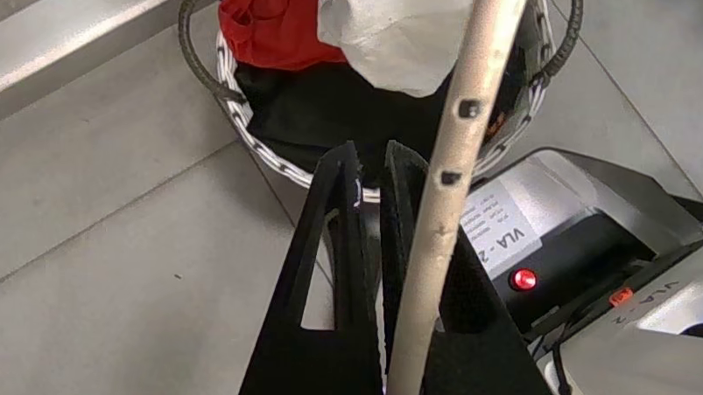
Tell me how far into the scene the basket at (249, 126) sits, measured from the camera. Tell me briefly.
618 millimetres from the camera.
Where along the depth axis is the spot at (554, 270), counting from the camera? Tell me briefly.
699 millimetres, roughly.
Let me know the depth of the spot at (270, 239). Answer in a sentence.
That's 935 millimetres.
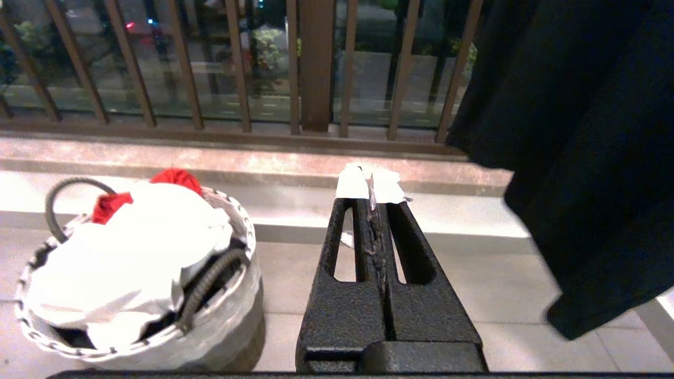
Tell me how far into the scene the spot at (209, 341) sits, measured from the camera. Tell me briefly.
544 millimetres from the camera.
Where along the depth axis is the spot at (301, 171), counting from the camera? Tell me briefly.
880 millimetres, roughly.
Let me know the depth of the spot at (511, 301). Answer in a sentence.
That's 926 millimetres.
